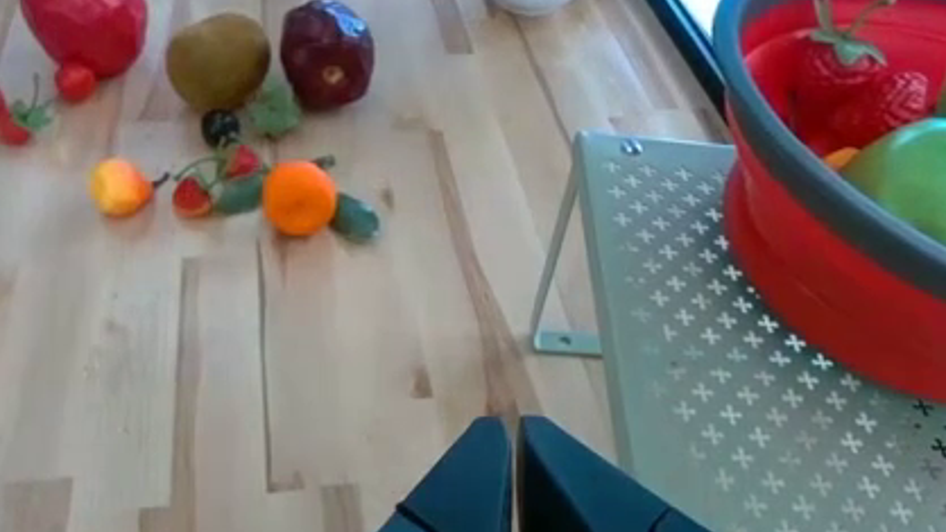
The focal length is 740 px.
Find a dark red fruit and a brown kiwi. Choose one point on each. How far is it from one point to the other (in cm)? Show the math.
Dark red fruit: pixel (329, 48), depth ≈ 48.6 cm
Brown kiwi: pixel (218, 53), depth ≈ 47.7 cm
Gap across the image ≈ 7.1 cm
Depth gap = 48.6 − 47.7 = 0.9 cm
Distance = √(gap across the image² + depth gap²) = √(7.1² + 0.9²) = 7.2 cm
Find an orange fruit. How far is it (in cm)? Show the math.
Position in the image: (297, 191)
Edge pixels: (263, 198), (336, 198)
Span in pixels = 336 − 263 = 73 px
Physical span ≈ 4.2 cm
Depth = focal length × physical span / span in pixels = 740 × 4.2 / 73 = 42.6 cm
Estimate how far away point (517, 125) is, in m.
0.54
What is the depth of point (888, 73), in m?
0.26
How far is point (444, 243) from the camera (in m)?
0.46
